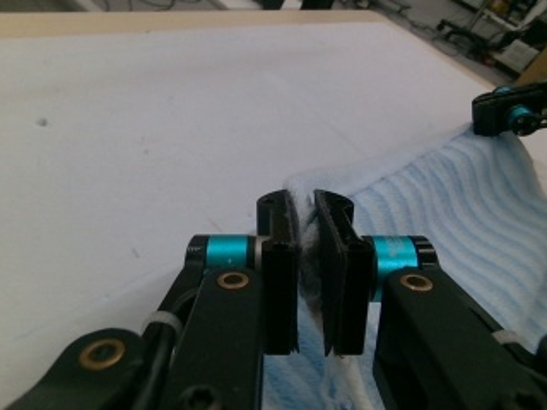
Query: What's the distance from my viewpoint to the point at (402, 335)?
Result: 64 mm
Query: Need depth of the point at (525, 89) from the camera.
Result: 254 mm
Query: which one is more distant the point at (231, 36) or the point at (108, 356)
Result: The point at (231, 36)
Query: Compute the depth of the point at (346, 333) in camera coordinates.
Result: 81 mm
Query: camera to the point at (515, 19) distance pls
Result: 3500 mm
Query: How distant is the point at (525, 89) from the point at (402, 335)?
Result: 261 mm
